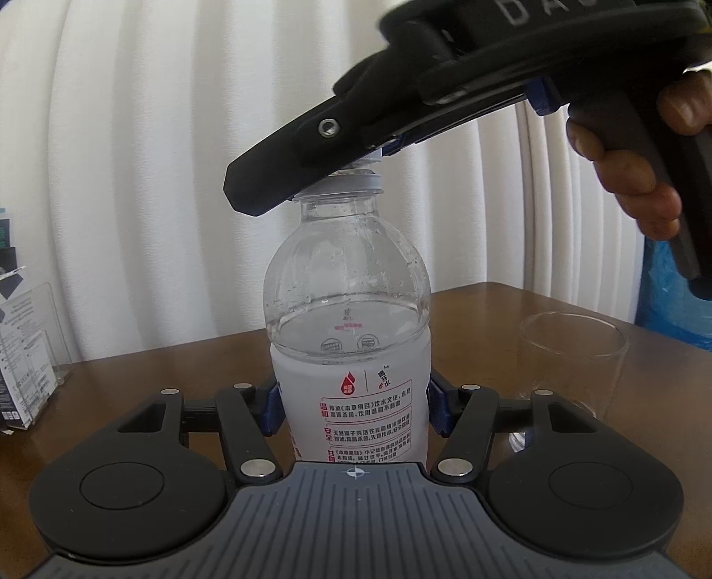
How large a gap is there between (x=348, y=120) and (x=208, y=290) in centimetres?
44.5

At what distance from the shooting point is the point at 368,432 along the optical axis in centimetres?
9.8

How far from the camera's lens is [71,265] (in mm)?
333

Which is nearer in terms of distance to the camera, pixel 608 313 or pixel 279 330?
pixel 279 330

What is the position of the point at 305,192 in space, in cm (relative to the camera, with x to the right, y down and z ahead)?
(-1.5, -3.0, 9.1)

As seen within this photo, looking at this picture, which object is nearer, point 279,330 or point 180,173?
point 279,330

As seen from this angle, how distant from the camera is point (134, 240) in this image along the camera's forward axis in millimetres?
381

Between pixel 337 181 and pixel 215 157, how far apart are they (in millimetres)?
410

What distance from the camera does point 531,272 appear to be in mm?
672

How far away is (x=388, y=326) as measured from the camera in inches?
3.66

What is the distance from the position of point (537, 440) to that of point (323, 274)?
71 millimetres

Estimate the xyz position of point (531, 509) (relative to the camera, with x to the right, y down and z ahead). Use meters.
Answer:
(0.032, 0.038, 0.045)

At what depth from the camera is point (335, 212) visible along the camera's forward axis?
9.3 centimetres

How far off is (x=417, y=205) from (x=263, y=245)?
10.27 inches

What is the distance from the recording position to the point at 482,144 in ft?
1.95

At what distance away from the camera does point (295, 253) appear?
0.314 ft

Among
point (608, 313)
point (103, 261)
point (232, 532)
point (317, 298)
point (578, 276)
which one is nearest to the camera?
point (232, 532)

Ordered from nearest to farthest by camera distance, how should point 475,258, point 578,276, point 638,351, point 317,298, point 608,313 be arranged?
point 317,298, point 638,351, point 475,258, point 578,276, point 608,313

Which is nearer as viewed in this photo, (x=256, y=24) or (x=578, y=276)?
(x=256, y=24)

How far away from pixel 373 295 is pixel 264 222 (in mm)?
406

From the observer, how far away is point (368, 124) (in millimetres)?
70

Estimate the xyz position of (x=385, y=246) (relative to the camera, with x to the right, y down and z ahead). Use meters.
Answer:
(0.008, -0.014, 0.096)

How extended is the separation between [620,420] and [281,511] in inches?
10.39
